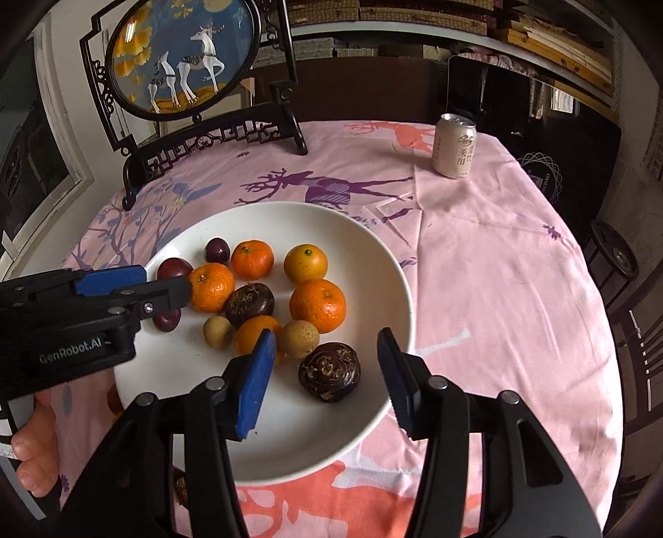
**Question:** Is it more than 36 cm from the camera to the spot at pixel (x=318, y=53)? Answer yes or no.
**Answer:** yes

**Question:** If I'm looking through this camera, how far away is the spot at pixel (x=412, y=119)?
**Answer:** 88.1 cm

**Question:** The spot at pixel (x=173, y=155) is how far from the camera?
**Answer:** 41.8 cm

